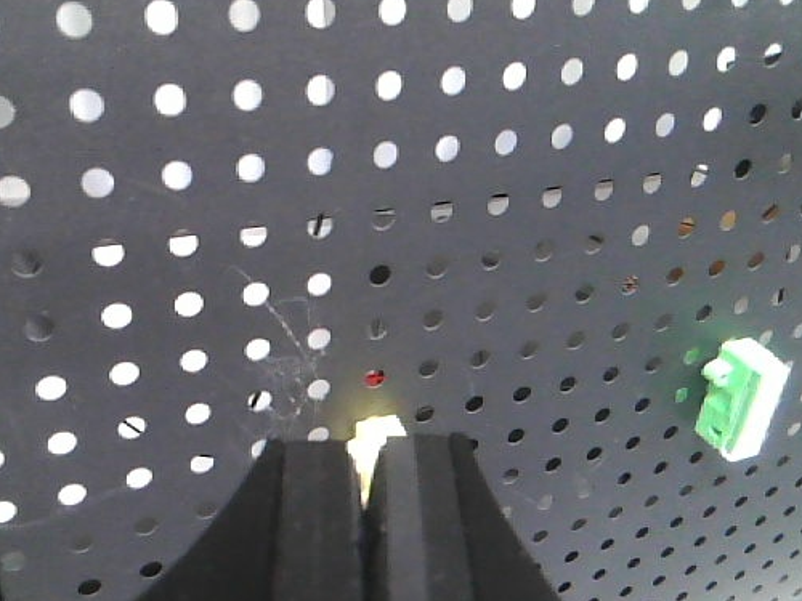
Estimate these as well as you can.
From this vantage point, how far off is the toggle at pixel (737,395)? ~24.7 centimeters.
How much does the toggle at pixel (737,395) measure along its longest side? ~3.8 centimeters.
